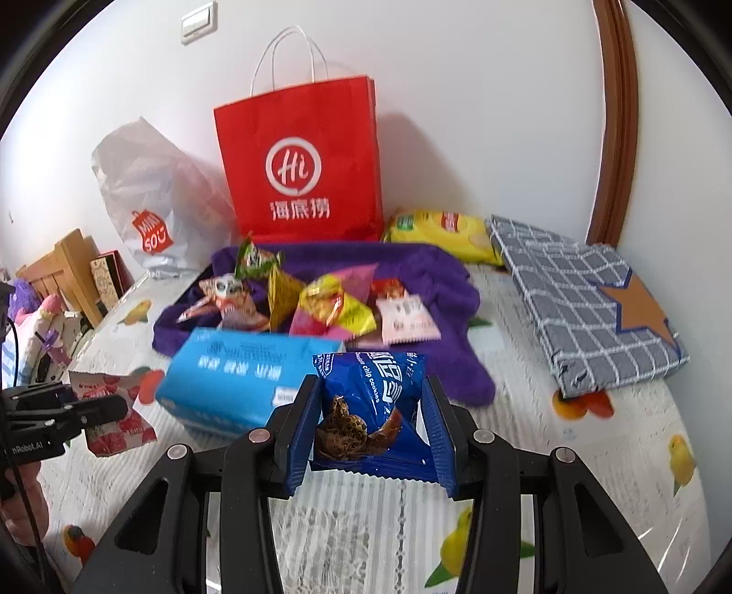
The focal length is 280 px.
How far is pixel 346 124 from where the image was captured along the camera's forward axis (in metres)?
0.29

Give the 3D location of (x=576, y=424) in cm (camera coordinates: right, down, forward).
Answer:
(18.5, 10.3, 19.0)

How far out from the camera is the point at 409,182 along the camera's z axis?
45.6 centimetres

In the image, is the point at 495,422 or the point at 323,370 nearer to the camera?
the point at 323,370

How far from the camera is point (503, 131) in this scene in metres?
0.38

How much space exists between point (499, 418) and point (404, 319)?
4.86 inches

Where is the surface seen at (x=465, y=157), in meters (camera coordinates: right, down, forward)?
(0.162, -0.265, 0.417)

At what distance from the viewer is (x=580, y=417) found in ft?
0.64

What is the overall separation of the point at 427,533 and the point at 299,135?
43.5 centimetres

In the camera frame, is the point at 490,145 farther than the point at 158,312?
Yes

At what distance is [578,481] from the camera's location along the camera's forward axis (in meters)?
0.05

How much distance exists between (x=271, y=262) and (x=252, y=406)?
19.0 centimetres

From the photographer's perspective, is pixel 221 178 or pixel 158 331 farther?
pixel 221 178

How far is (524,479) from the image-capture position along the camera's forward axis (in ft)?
0.20

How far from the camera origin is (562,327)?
24.7 centimetres

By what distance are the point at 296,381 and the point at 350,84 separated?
0.33 meters

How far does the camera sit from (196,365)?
196 millimetres

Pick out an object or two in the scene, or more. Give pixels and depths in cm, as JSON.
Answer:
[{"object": "purple cloth", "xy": [439, 293], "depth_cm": 28.2}, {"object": "blue cookie packet", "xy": [371, 402], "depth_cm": 10.3}]
